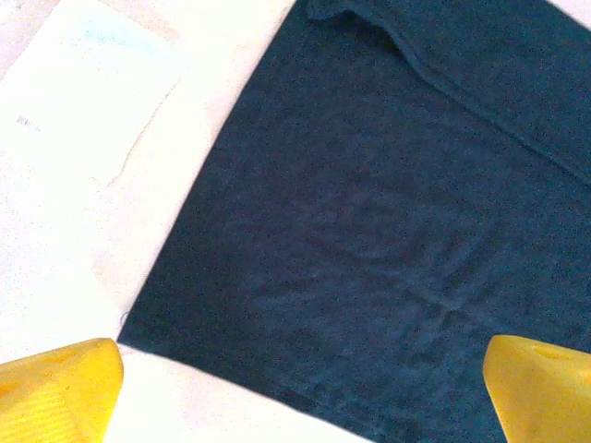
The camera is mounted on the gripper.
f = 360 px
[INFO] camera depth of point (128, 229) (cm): 25
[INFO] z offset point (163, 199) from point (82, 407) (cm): 18
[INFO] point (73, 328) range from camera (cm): 24
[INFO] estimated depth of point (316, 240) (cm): 27
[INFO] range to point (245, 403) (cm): 25
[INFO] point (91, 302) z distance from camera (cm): 24
